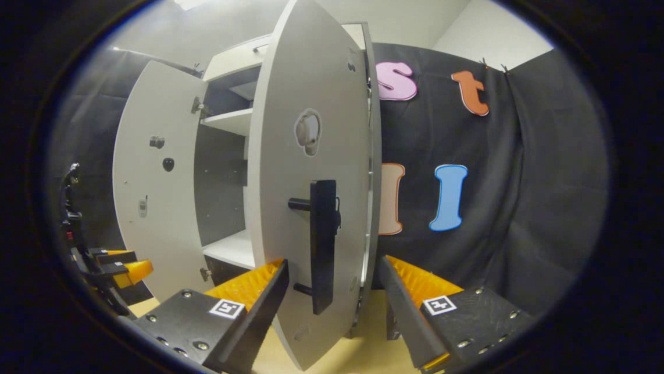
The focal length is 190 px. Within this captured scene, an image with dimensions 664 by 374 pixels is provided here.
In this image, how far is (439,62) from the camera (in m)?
0.584

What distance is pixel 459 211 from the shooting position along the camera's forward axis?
0.654 m

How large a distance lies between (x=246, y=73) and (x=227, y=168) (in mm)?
378

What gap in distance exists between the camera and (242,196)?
0.705 m

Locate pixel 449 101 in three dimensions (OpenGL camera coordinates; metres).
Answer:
(0.494, 0.402, -0.598)

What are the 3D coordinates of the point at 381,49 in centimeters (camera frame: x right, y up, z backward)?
(23.2, 73.4, -63.9)

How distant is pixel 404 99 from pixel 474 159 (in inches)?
15.86

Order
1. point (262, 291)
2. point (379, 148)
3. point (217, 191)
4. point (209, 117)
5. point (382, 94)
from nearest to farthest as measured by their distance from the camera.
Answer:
point (262, 291) < point (379, 148) < point (209, 117) < point (217, 191) < point (382, 94)

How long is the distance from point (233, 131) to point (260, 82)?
0.575 metres

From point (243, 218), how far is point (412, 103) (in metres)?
0.873

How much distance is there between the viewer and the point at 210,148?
1.646ft

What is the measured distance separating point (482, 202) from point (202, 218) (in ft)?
3.484

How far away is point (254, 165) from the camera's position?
0.131m

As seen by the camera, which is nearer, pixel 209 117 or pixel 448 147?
pixel 209 117

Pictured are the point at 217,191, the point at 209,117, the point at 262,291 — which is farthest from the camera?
the point at 217,191

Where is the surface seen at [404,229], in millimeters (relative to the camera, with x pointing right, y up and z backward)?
(300, -200, -714)

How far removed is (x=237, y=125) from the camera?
0.520 metres

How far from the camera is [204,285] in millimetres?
421

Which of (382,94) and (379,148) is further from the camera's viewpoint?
(382,94)

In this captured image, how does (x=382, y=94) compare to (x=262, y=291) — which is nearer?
(x=262, y=291)

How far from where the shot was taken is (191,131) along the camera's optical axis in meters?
0.401

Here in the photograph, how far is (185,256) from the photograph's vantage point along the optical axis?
375mm

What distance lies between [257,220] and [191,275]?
1.656 ft
